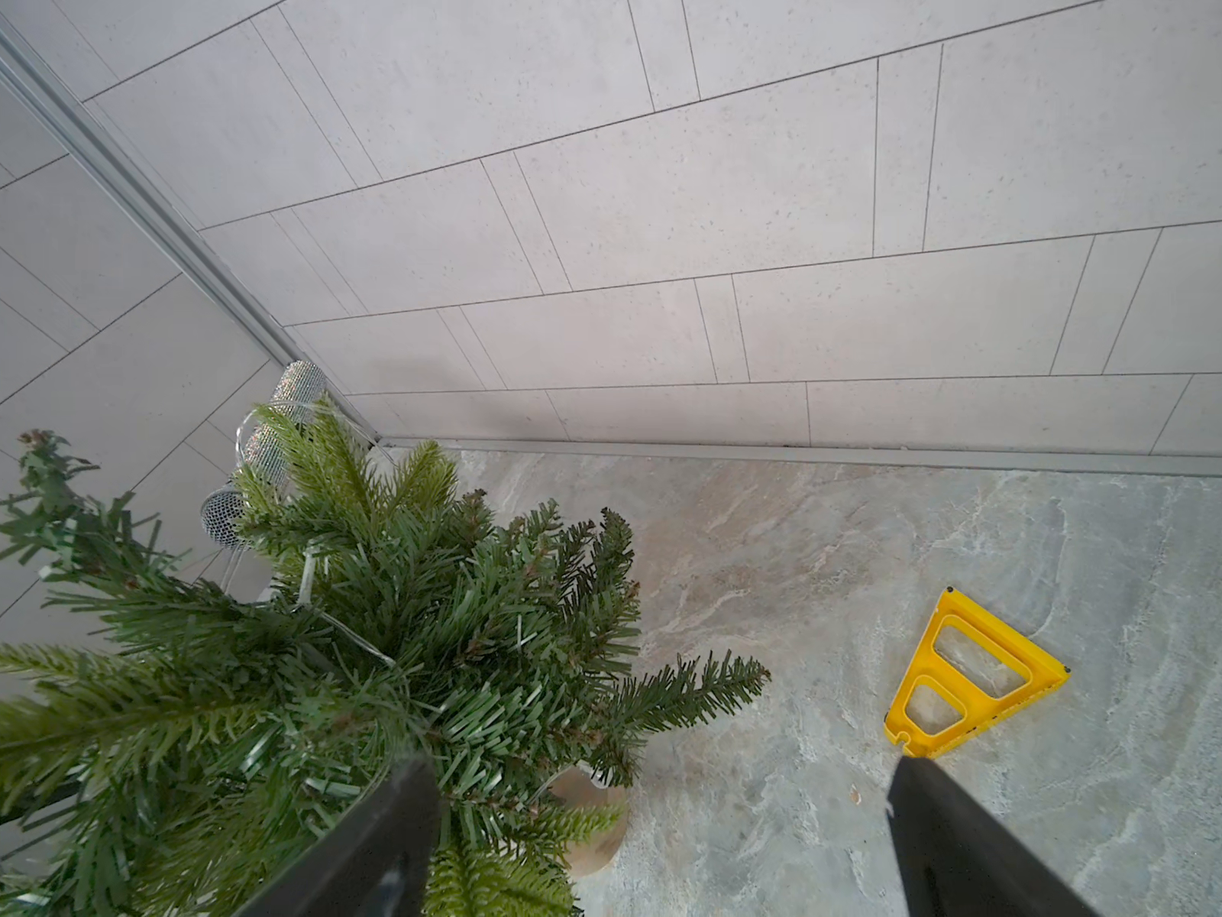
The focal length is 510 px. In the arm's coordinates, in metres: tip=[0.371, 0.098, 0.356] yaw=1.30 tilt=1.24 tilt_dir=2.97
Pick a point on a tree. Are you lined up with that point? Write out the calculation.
Tree: pixel (439, 635)
Where the gripper would land if lowered vertically: below the picture
Gap right in the picture ≈ -0.119 m
Gap up in the picture ≈ 0.077 m
Picture right, in the arm's axes = (cos(yaw), sin(yaw)) = (cos(1.30), sin(1.30)) = (0.267, 0.964)
Picture up, in the arm's axes = (-sin(yaw), cos(yaw)) = (-0.964, 0.267)
Move = gap right × picture right + gap up × picture up = -0.119 × (0.267, 0.964) + 0.077 × (-0.964, 0.267) = (-0.106, -0.094) m
Target = tip + move = (0.371, 0.098) + (-0.106, -0.094) = (0.265, 0.004) m
Length of the move = √((-0.106)² + (-0.094)²) = 0.142 m
Lined up (within 0.02 m)? 0.142 ≥ 0.02, so no
